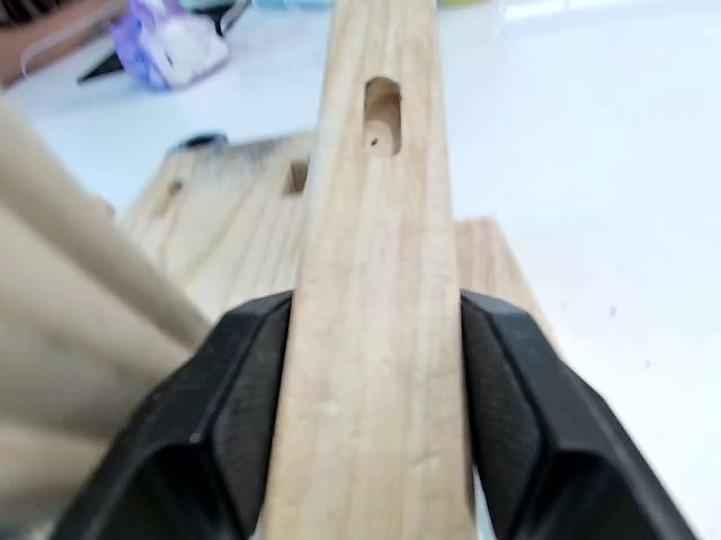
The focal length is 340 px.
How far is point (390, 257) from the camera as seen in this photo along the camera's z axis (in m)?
0.09

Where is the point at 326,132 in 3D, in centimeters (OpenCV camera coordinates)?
(-1.2, -4.8, 10.7)

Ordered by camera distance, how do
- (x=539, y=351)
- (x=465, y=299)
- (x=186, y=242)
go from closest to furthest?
1. (x=539, y=351)
2. (x=465, y=299)
3. (x=186, y=242)

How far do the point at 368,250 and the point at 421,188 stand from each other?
25 mm

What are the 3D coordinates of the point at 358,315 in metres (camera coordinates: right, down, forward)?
(-0.002, 0.007, 0.082)

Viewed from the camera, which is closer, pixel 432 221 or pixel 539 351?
pixel 539 351

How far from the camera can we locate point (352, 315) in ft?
0.27

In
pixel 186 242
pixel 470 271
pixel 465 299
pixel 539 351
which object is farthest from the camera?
pixel 186 242

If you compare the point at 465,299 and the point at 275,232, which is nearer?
the point at 465,299

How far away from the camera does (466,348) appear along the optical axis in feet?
0.27

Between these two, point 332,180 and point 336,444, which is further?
point 332,180

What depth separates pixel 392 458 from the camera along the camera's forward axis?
69 mm

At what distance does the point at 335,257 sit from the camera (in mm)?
90

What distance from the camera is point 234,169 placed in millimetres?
222

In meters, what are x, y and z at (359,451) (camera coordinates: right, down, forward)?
(-0.001, 0.034, 0.070)

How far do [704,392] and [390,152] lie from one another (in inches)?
5.36

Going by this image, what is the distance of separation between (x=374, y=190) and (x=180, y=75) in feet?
1.44

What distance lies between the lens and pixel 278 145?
0.23m

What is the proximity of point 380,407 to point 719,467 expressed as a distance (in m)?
0.12

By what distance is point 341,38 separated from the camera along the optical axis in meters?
0.12

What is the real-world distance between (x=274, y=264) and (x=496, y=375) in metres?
0.12

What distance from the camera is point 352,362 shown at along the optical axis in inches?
3.05
